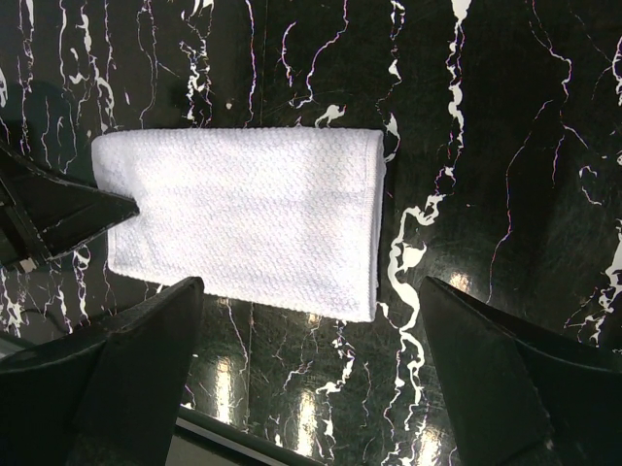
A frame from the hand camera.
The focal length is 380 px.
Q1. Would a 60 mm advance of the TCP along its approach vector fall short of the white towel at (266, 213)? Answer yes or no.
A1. Yes.

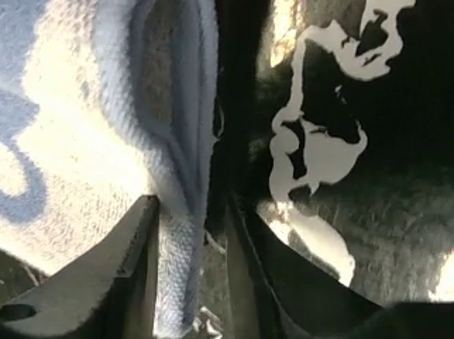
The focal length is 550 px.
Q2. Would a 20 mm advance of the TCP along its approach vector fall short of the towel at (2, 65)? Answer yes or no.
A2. No.

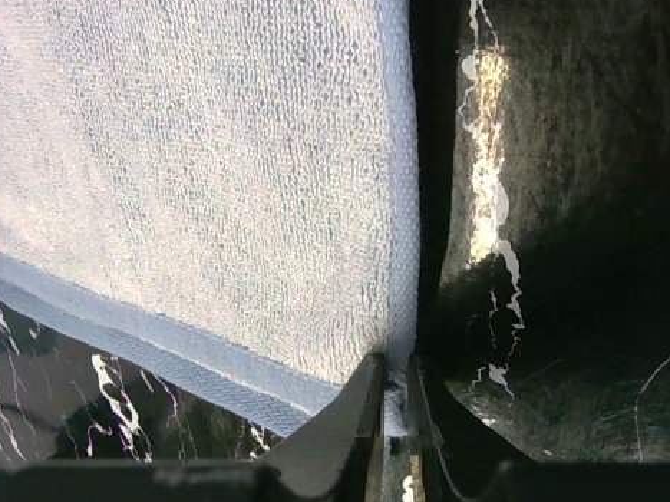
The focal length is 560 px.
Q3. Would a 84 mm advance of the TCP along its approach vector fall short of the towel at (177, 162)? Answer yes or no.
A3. No.

